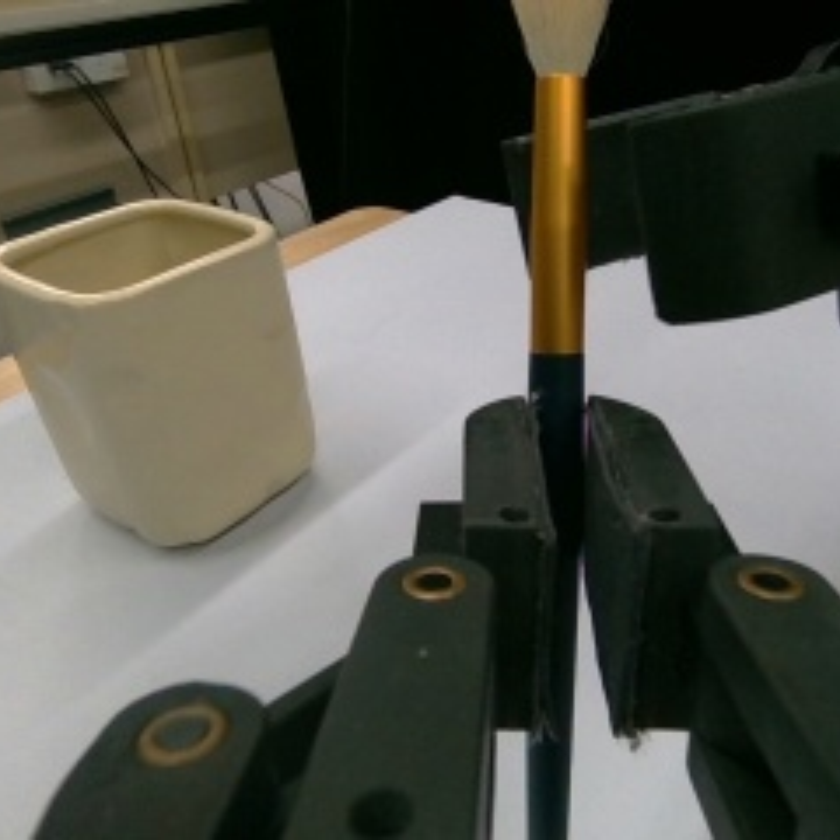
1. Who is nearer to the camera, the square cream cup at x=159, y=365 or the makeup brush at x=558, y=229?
The makeup brush
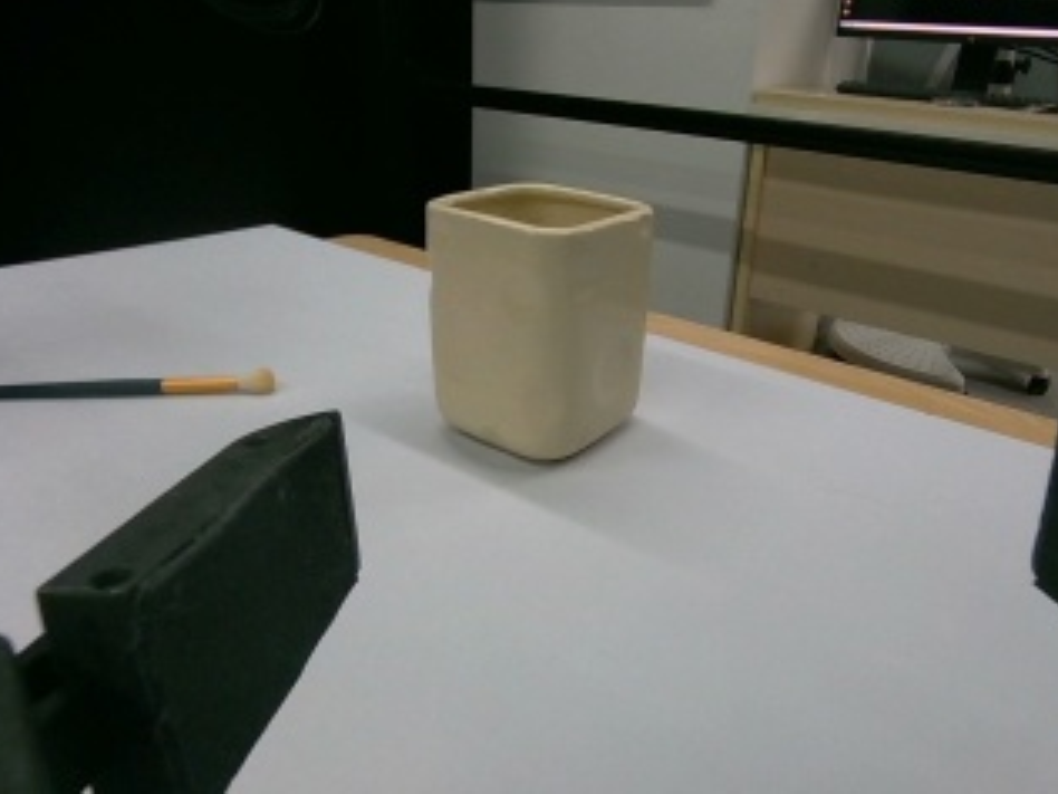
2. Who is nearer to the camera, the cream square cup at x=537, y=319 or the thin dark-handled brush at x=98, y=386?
The cream square cup
